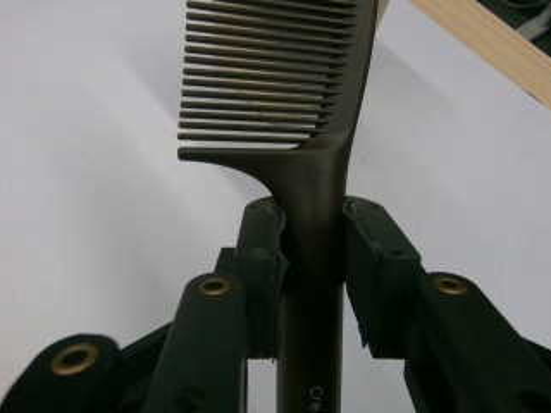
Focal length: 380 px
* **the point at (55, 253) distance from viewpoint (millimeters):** 202
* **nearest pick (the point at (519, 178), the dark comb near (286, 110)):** dark comb near (286, 110)
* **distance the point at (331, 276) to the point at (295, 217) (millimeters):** 18
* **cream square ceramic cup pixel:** No cream square ceramic cup in view.
